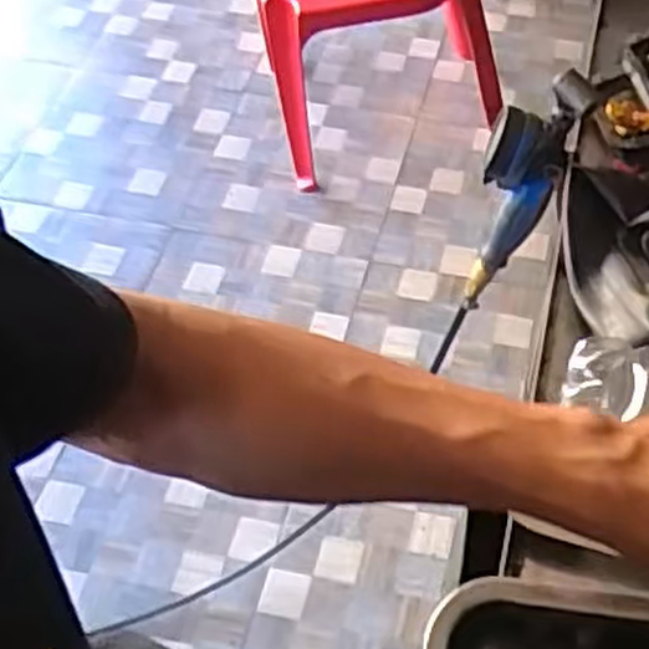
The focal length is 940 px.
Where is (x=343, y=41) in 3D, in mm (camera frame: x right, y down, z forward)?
(43, -639, 2083)

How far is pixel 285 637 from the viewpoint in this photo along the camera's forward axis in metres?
1.456

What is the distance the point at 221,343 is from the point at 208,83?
1.681 meters

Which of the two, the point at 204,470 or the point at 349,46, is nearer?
the point at 204,470

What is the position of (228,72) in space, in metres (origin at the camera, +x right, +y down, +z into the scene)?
(-0.206, -0.550, 2.051)

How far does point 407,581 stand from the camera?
1.473 metres

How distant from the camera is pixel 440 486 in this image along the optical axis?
17.51 inches

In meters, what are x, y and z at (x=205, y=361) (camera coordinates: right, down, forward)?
(-0.052, 0.015, 0.447)

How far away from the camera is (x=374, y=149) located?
1937 mm

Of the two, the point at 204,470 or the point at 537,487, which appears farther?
the point at 204,470

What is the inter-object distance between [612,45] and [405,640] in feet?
3.105

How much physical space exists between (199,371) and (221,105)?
5.322 feet

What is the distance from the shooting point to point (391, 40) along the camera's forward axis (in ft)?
6.768

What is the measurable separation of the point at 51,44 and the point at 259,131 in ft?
2.078

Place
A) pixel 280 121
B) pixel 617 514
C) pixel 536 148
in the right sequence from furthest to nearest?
pixel 280 121 → pixel 536 148 → pixel 617 514

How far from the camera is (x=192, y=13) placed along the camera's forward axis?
218.7cm

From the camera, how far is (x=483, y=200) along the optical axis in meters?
1.820

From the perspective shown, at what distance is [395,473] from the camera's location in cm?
44.9

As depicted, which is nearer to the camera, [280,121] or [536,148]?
[536,148]

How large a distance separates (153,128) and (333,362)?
1.648 m

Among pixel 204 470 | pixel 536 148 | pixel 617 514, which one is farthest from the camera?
pixel 536 148

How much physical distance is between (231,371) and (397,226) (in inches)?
54.87

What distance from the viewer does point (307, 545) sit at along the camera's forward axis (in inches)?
58.94
